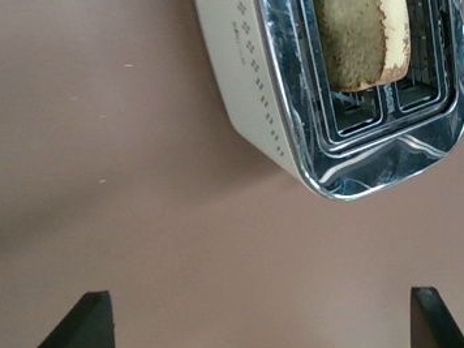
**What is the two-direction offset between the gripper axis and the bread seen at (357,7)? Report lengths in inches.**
right by 1.9 and up by 4.2

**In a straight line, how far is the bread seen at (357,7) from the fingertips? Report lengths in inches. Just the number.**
7.6

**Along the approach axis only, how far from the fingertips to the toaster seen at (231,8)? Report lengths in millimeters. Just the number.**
204

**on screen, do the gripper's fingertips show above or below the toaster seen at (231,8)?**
below

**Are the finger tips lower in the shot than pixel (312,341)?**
no

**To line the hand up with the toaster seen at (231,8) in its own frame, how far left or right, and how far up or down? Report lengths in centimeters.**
left by 3.3 and up by 11.1

